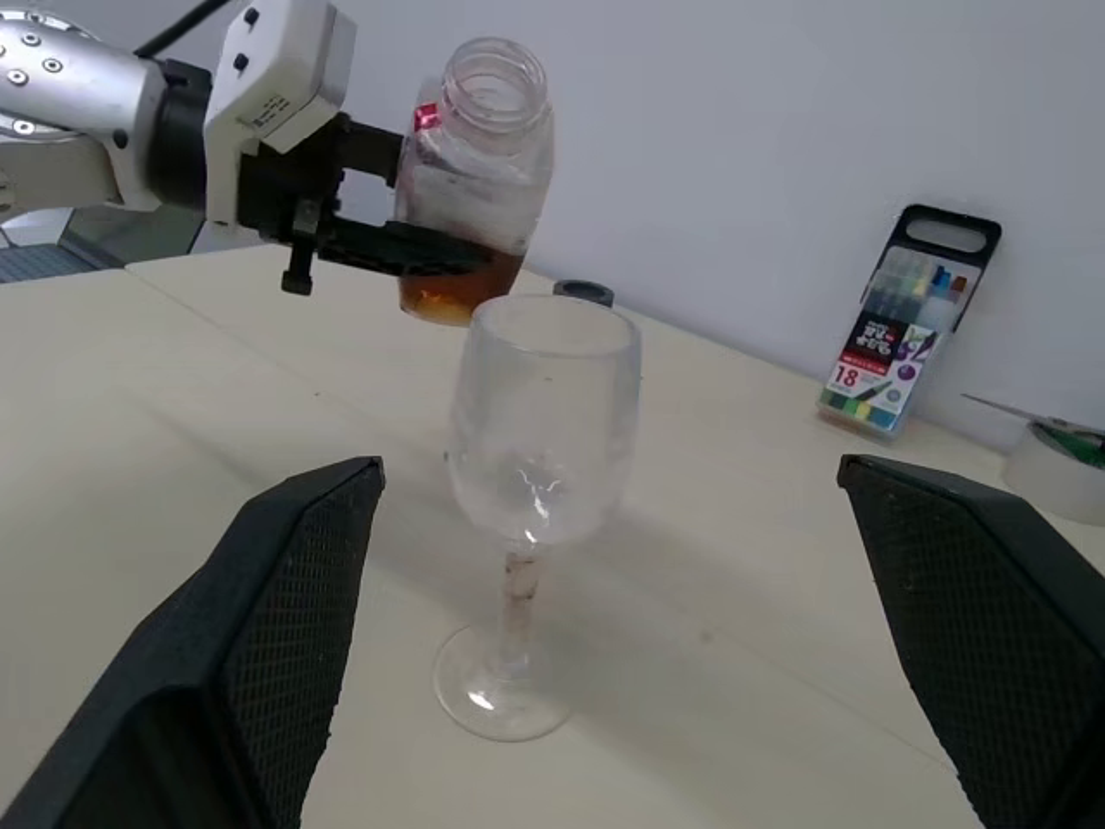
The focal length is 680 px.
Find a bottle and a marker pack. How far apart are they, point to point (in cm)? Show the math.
Bottle: pixel (472, 180), depth ~ 25.7 cm
Marker pack: pixel (903, 322), depth ~ 55.3 cm
Gap across the image ~ 32.3 cm
Depth gap = 55.3 - 25.7 = 29.6 cm
Straight-line distance = sqrt(gap across the image**2 + depth gap**2) = sqrt(32.3**2 + 29.6**2) = 43.8 cm
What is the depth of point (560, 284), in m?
0.701
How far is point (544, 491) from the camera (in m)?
0.226
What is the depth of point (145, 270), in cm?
63.3
